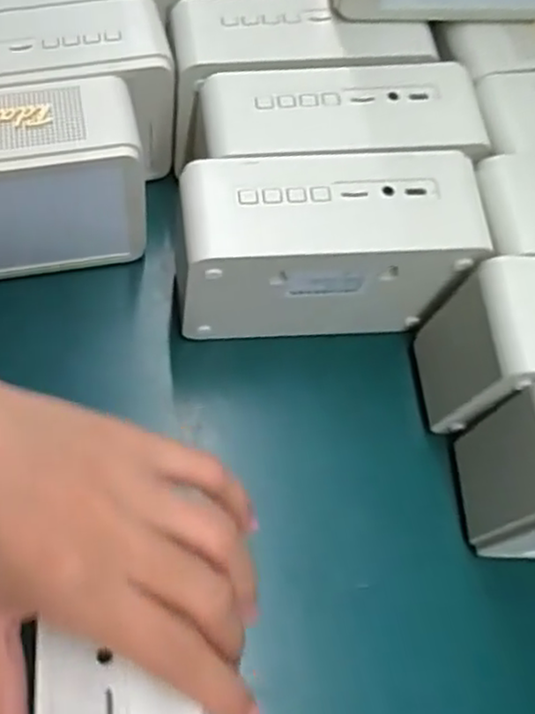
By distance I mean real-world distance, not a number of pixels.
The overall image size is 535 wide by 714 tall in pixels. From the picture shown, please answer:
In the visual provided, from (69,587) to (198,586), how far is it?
0.043 meters

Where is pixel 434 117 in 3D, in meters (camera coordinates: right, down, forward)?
(0.080, -0.120, 0.344)

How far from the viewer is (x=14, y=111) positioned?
0.313 meters

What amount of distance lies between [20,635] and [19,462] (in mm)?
60

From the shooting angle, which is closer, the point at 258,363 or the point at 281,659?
the point at 281,659

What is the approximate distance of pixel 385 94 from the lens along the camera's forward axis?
346mm

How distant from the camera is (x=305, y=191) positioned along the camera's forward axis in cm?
31.6

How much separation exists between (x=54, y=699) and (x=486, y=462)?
0.230m

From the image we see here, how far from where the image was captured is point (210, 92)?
34.1 cm

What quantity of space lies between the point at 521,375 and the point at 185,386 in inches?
6.74

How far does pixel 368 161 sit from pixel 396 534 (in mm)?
187

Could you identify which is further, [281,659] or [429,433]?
[429,433]

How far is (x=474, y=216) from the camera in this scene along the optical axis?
1.070ft

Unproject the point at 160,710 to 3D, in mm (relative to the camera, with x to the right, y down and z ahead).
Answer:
(-37, 111, 235)

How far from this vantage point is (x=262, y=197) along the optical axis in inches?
12.27

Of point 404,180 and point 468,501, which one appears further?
point 468,501

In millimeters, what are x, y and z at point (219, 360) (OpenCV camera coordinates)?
(-30, 0, 396)

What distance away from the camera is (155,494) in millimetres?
245

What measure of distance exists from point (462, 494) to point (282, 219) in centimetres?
16.9

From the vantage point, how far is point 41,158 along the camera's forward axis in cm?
30.7

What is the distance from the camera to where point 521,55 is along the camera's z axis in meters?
0.367
